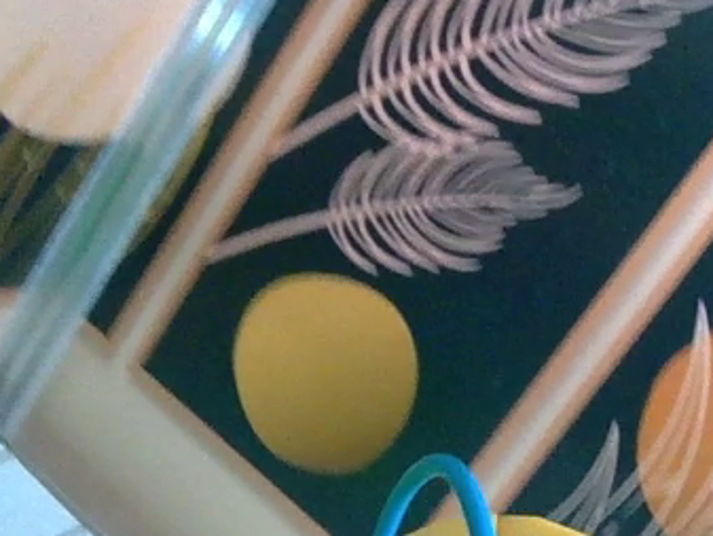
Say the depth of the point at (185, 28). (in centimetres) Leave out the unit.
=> 75.8
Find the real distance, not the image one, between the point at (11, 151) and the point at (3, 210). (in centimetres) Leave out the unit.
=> 6.1
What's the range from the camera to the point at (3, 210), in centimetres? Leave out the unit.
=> 74.0
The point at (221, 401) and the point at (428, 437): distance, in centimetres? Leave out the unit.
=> 20.5
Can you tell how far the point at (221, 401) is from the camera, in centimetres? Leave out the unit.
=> 80.5
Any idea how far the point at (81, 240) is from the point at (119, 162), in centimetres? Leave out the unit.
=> 8.5
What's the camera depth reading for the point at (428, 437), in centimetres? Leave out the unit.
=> 72.2
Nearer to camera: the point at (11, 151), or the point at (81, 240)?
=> point at (11, 151)
